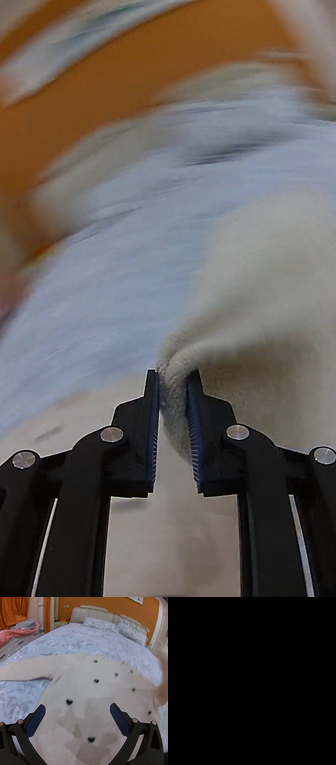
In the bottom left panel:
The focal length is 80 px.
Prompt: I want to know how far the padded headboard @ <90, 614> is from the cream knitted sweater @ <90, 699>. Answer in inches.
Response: Around 69.5 in.

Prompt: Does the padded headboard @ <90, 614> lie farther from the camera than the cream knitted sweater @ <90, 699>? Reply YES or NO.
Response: YES

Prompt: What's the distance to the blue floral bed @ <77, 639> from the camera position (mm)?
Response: I'd estimate 612 mm.

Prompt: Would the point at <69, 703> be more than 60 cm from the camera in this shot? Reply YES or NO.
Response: NO

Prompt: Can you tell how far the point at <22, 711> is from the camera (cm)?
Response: Approximately 18.5 cm.

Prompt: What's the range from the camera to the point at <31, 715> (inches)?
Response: 2.7 in from the camera.

